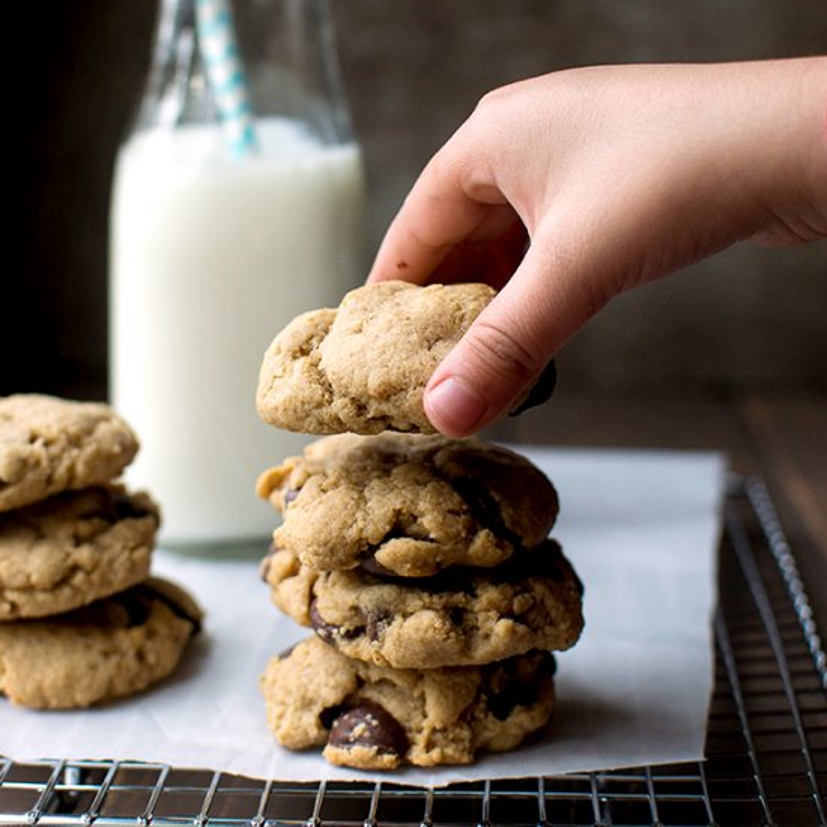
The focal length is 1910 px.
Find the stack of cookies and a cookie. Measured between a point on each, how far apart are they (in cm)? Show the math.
Stack of cookies: at (403, 549), depth ≈ 39.5 cm
Cookie: at (436, 609), depth ≈ 40.0 cm
Difference in the image plane ≈ 1.5 cm
Depth difference = 40.0 - 39.5 = 0.5 cm
Straight-line distance = √(difference in the image plane² + depth difference²) = √(1.5² + 0.5²) = 1.6 cm
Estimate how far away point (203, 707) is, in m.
0.44
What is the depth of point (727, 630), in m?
0.49
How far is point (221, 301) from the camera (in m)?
0.54
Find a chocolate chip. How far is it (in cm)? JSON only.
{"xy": [369, 731], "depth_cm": 41.0}
